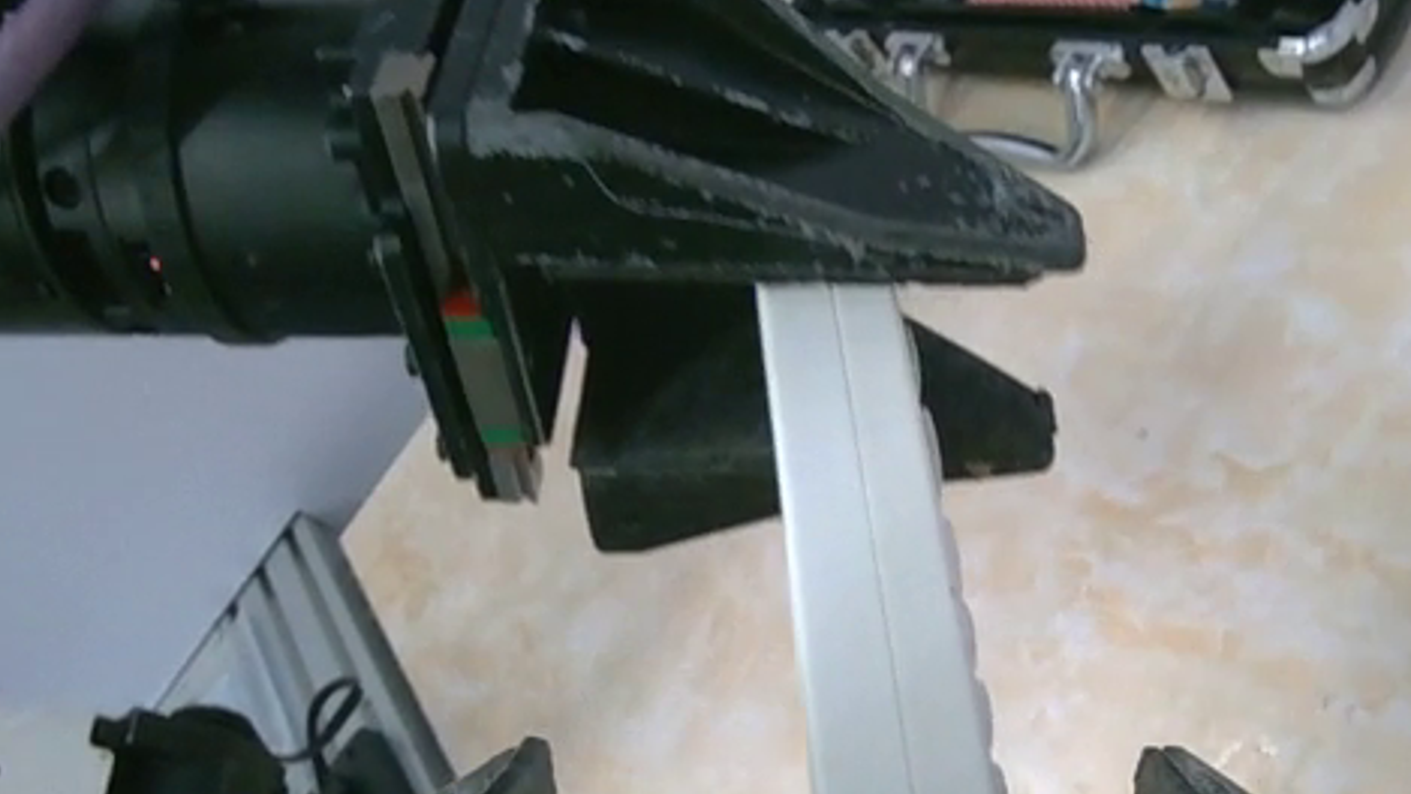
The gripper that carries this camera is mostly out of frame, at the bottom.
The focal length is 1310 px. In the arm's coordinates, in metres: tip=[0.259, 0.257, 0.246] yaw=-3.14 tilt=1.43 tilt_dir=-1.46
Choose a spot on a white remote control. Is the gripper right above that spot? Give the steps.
White remote control: at (901, 720)
Where the gripper would land: (844, 774)
Error right in the picture ≈ 0.009 m
Error up in the picture ≈ 0.003 m
Picture right, in the arm's axes = (cos(yaw), sin(yaw)) = (cos(-3.14), sin(-3.14)) = (-1.000, -0.002)
Picture up, in the arm's axes = (-sin(yaw), cos(yaw)) = (0.002, -1.000)
Move = error right × picture right + error up × picture up = 0.009 × (-1.000, -0.002) + 0.003 × (0.002, -1.000) = (-0.009, -0.003) m
New position = tip + move = (0.259, 0.257) + (-0.009, -0.003) = (0.250, 0.254) m
Length of the move = √((-0.009)² + (-0.003)²) = 0.009 m
Lined up (within 0.02 m)? 0.009 < 0.02, so yes
